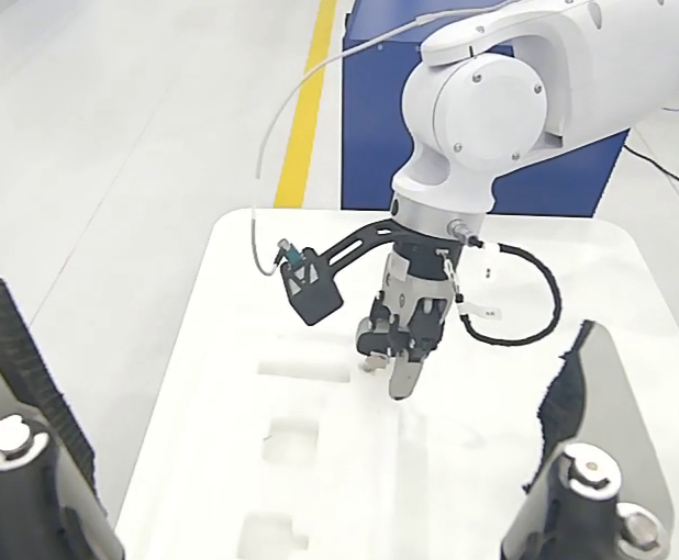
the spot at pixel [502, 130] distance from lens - 0.4 metres.
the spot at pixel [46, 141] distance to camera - 2.1 metres.
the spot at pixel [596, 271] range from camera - 0.7 metres.
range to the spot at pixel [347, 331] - 0.6 metres.
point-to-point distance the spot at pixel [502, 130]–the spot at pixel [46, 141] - 2.2 metres.
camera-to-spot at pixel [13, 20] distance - 3.1 metres.
